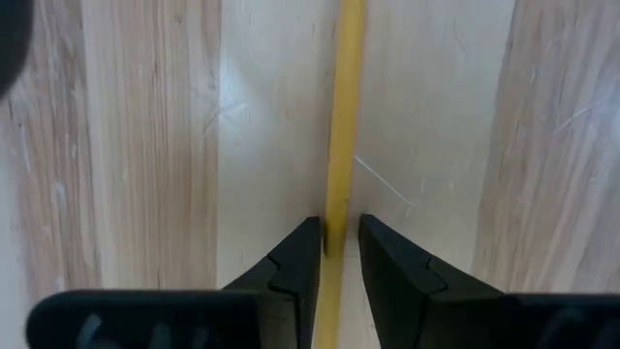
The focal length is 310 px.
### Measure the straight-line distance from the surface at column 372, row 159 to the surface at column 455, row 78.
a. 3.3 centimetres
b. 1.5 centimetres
a

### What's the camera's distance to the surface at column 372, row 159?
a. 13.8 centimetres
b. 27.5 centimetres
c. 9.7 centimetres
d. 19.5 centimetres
c

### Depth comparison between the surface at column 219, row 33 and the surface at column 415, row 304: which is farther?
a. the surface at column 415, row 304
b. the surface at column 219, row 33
b

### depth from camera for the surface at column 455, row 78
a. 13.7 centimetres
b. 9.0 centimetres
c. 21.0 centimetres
b

